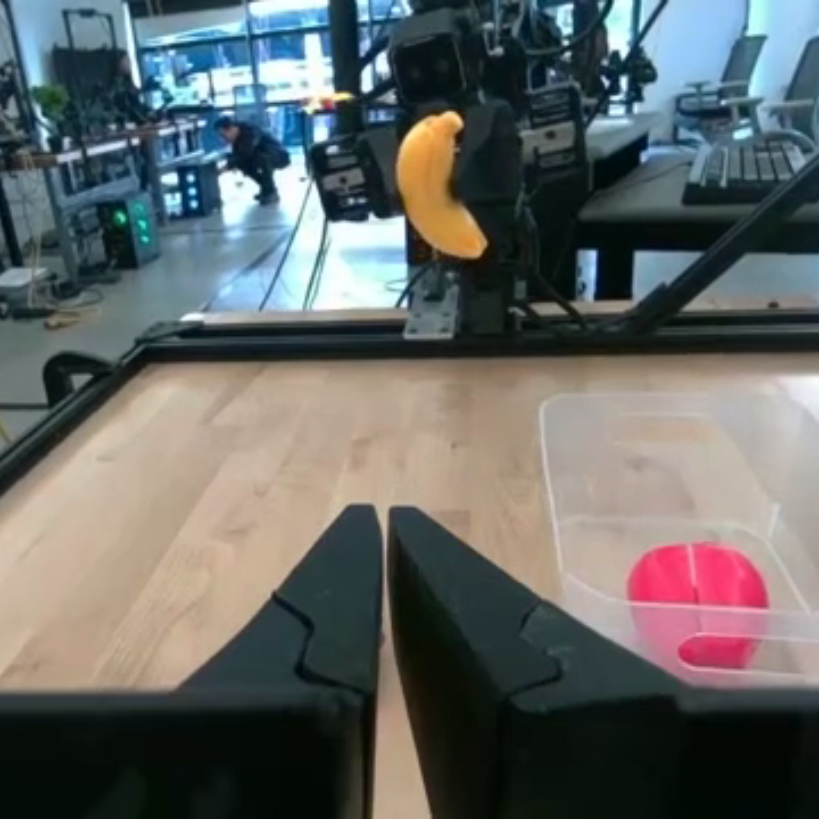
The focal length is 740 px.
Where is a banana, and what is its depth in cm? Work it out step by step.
Location: (437, 214)
Edge pixels: (423, 118), (449, 253)
Size in the image = √((449 - 423)² + (253 - 118)²) = 137 px
Physical size ≈ 8.0 cm
Depth = focal length × physical size / size in the image = 740 × 8.0 / 137 = 43.2 cm
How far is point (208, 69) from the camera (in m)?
4.908
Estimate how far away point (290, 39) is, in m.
4.787
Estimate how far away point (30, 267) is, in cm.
460.6
